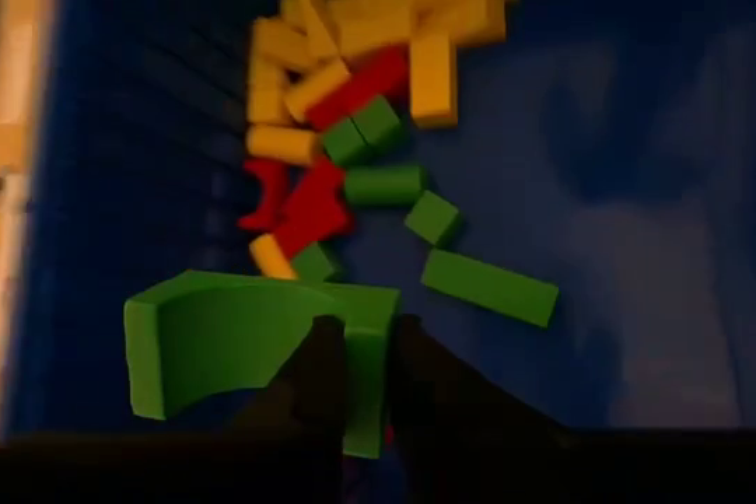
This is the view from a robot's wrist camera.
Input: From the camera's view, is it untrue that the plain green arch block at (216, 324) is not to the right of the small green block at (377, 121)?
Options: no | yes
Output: no
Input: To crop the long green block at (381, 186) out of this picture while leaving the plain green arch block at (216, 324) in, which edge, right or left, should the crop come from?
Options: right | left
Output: right
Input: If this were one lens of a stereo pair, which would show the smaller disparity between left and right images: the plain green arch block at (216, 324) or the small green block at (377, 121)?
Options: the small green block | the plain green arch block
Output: the small green block
